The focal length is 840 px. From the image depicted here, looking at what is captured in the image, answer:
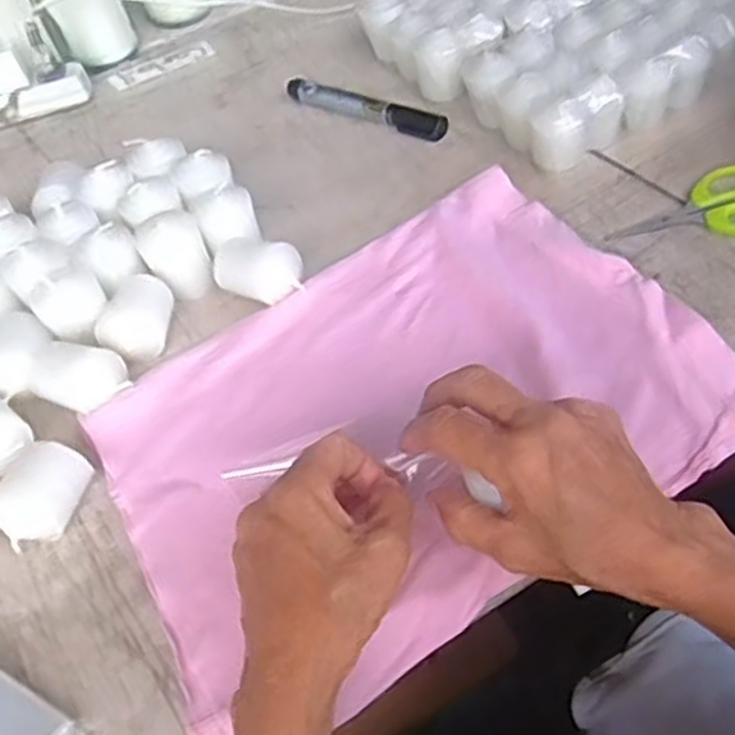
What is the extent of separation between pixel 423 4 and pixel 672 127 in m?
0.23

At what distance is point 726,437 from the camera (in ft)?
1.40

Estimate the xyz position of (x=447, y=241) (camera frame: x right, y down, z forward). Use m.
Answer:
(0.054, -0.080, 0.537)

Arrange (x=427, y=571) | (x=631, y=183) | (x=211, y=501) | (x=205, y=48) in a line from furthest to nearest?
(x=205, y=48), (x=631, y=183), (x=211, y=501), (x=427, y=571)

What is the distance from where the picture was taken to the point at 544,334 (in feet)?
1.56

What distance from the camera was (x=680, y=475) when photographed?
424mm

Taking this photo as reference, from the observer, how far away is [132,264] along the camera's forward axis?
1.795 feet

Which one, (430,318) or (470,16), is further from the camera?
(470,16)

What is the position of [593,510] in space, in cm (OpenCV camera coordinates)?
(9.4, 5.9, 33.2)

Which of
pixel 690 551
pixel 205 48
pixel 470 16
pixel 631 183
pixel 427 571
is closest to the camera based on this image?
pixel 690 551

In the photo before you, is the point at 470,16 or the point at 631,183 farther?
the point at 470,16

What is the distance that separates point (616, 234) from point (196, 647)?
0.35 metres

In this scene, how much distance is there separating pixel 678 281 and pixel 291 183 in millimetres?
287

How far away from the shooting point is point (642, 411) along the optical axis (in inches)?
17.29

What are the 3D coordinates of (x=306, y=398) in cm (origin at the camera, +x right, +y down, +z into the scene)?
(-3.2, 1.9, 48.7)

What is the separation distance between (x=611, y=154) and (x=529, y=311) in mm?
171

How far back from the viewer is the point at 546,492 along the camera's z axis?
33.4cm

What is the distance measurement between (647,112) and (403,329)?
0.25 m

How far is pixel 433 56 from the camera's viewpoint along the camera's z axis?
2.096 ft

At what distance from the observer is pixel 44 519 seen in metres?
0.46

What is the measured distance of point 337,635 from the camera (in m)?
0.32

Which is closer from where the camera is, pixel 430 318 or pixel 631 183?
pixel 430 318

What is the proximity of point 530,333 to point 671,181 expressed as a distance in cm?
17.3
